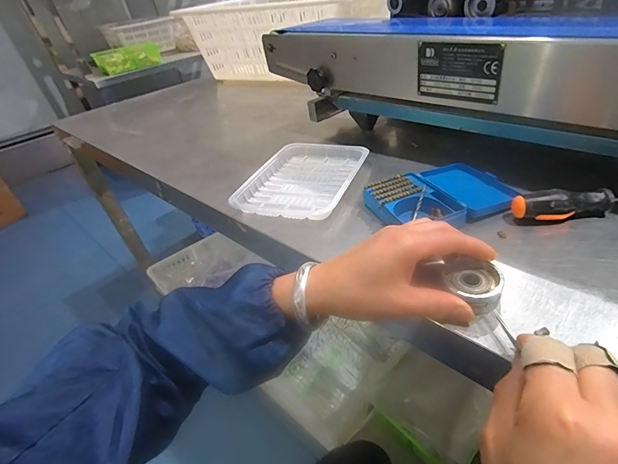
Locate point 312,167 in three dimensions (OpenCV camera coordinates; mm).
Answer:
(7, -96, 529)

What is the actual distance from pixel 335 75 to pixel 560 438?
57.3 cm

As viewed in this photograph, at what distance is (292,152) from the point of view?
55.3 centimetres

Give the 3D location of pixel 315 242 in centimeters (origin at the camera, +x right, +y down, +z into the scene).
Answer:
(0.9, 1.1, 37.5)

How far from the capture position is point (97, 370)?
31.2 centimetres

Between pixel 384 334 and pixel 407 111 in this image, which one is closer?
pixel 407 111

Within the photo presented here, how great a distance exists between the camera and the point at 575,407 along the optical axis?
14.9 centimetres

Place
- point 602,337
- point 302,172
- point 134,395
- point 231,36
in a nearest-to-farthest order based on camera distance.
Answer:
point 602,337 → point 134,395 → point 302,172 → point 231,36

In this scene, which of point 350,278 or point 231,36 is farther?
point 231,36

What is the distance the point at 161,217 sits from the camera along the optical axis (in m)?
1.970

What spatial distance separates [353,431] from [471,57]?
0.725 meters

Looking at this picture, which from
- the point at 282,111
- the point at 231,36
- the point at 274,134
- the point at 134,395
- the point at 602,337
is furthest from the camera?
the point at 231,36

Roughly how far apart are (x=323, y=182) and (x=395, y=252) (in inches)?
9.52

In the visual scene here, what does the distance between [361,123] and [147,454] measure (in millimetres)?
534

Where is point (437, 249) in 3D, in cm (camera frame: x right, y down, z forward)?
(9.9, 1.3, 26.2)

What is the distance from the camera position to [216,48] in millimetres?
1079

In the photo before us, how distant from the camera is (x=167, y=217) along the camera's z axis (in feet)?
6.467

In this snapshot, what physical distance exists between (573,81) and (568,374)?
0.542 meters

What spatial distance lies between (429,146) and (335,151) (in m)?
0.297

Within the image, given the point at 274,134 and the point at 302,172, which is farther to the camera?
the point at 274,134

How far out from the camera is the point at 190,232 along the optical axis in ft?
6.013

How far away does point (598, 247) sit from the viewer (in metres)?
0.301

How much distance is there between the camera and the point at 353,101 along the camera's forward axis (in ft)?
1.930
